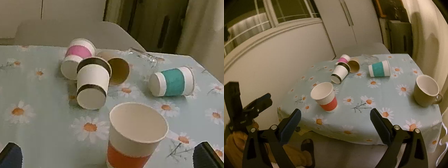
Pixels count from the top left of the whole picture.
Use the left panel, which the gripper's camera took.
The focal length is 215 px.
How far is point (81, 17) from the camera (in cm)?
165.9
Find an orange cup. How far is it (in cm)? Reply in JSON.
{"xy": [133, 140], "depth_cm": 23.1}
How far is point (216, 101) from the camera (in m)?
0.519
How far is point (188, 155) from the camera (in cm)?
34.0
